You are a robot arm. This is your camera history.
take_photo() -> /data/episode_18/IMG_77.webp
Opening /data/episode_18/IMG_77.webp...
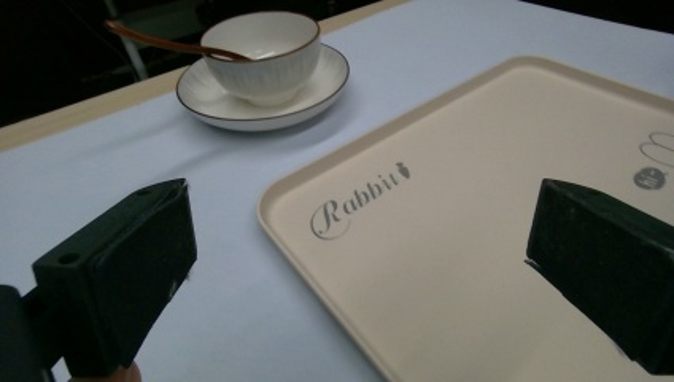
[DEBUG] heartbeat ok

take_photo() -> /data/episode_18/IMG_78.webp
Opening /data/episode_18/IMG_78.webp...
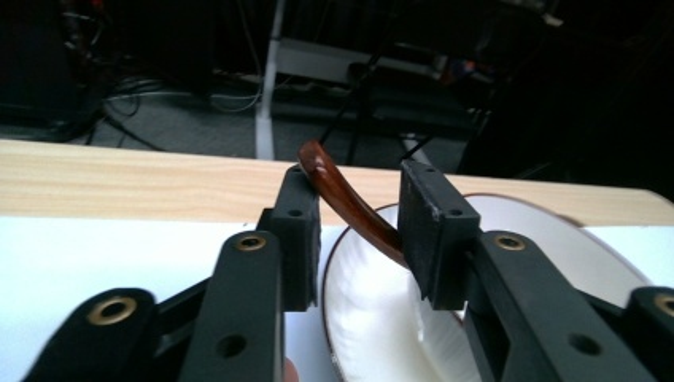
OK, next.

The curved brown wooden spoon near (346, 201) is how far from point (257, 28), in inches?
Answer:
66.8
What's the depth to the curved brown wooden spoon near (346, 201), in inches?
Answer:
4.0
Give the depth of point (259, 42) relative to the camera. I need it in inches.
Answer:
63.9
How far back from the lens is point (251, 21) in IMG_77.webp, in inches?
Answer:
14.4
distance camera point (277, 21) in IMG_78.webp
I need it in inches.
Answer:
50.1
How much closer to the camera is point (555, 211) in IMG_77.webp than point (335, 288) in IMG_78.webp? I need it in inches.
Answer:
3.6
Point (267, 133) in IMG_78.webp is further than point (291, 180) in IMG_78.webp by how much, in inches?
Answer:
52.8
